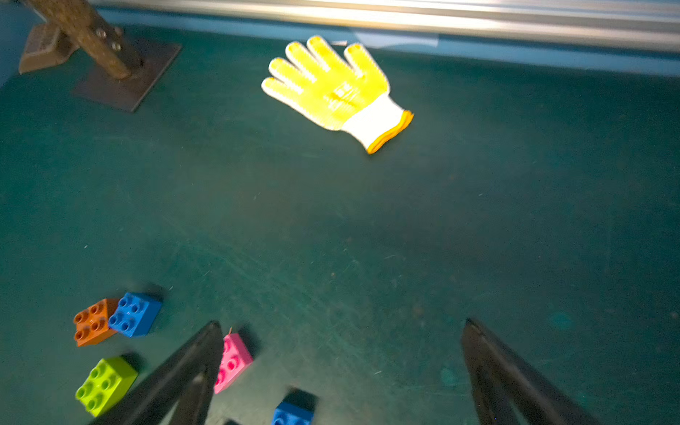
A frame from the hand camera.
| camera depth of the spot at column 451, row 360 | 23.8 cm |
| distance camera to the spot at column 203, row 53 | 42.7 cm |
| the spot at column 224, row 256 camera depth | 29.0 cm |
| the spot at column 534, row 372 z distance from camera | 6.5 cm |
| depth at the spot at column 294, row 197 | 31.1 cm |
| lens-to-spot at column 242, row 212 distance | 30.9 cm |
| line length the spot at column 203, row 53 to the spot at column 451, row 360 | 56.3 cm |
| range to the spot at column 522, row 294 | 25.3 cm |
